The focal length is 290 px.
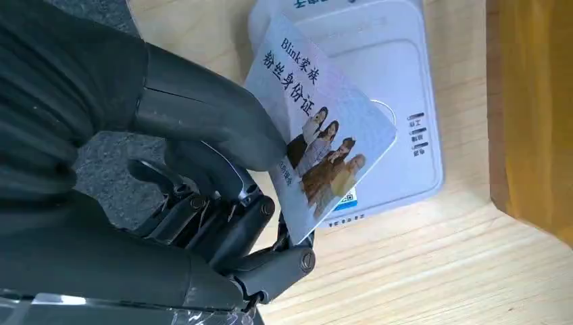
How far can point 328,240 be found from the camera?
0.719 ft
